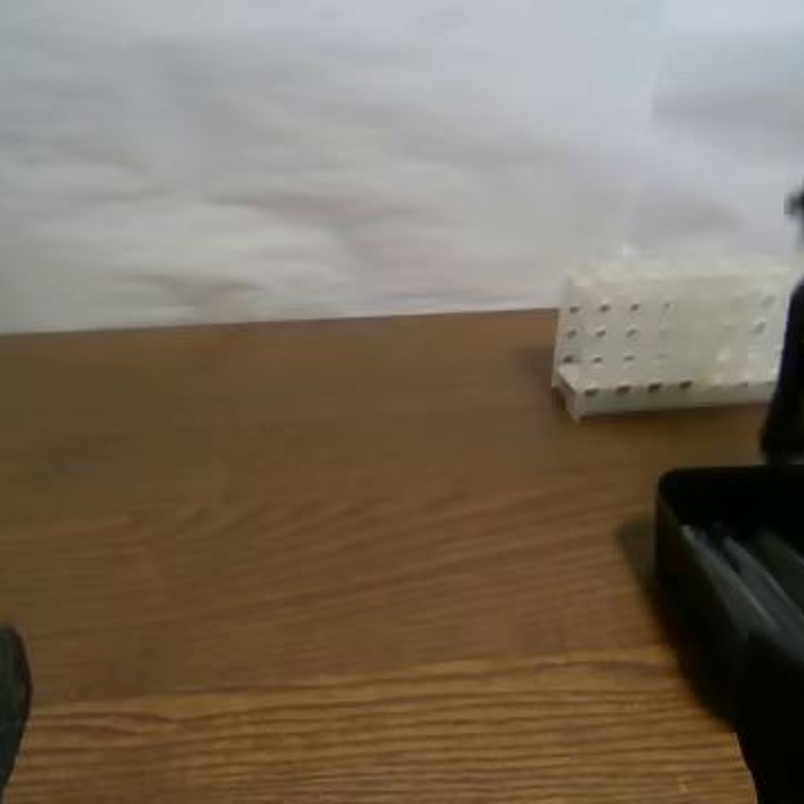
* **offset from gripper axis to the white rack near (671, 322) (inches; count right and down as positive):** +6.5, +3.4
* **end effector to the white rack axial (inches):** 14.9
